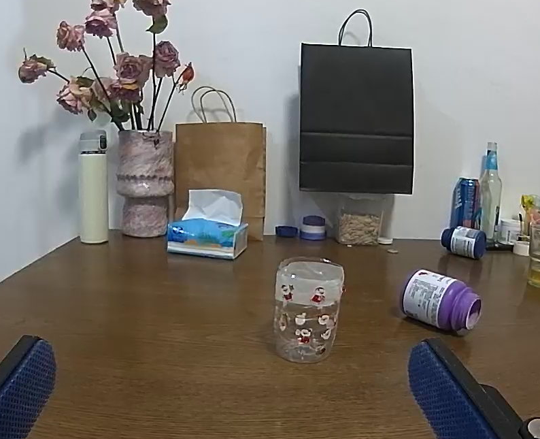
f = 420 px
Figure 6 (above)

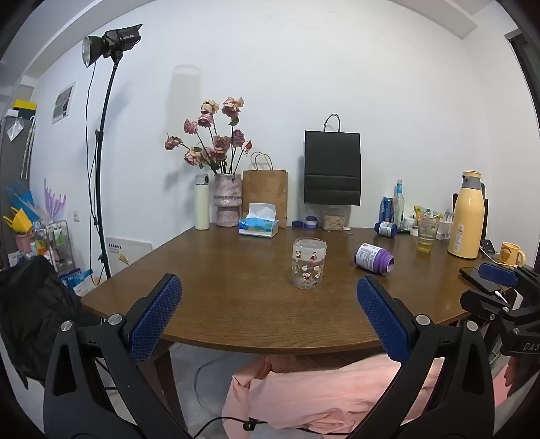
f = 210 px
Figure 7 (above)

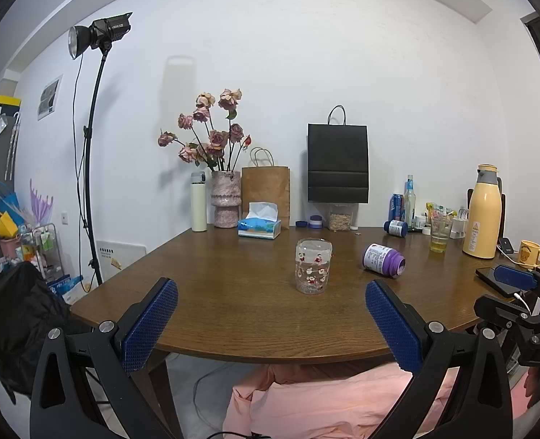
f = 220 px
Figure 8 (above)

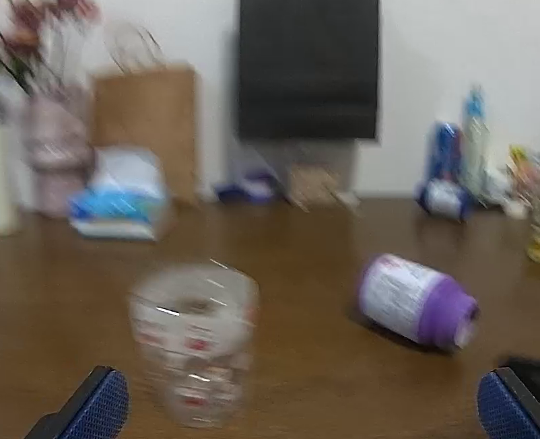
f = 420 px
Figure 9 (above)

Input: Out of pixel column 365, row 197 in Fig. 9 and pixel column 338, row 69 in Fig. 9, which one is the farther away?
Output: pixel column 365, row 197 in Fig. 9
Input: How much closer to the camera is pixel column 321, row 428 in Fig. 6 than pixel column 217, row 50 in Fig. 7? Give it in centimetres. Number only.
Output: 58.2
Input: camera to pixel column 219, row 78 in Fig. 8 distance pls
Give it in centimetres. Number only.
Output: 90.2
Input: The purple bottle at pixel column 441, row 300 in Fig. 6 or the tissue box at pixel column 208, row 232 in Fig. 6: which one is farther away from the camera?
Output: tissue box
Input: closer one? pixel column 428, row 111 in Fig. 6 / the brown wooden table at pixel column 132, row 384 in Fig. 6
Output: brown wooden table at pixel column 132, row 384 in Fig. 6
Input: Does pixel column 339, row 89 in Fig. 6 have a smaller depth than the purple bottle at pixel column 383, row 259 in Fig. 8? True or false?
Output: False.
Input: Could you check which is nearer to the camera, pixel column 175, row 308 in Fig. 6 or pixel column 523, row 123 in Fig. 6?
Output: pixel column 175, row 308 in Fig. 6
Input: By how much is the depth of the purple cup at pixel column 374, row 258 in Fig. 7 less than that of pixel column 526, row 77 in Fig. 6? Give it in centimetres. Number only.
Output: 53.8
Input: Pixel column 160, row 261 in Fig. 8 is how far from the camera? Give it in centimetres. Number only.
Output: 51.9
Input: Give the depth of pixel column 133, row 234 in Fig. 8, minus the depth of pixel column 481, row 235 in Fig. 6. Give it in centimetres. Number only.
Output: 23.6
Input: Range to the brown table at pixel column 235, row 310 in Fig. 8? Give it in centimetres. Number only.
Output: 33.7
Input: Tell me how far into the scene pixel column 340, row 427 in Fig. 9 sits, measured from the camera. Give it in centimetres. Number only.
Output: 24.4
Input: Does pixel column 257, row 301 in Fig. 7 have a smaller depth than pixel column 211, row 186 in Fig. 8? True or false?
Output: True.
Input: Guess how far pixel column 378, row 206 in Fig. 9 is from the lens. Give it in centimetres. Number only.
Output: 78.2
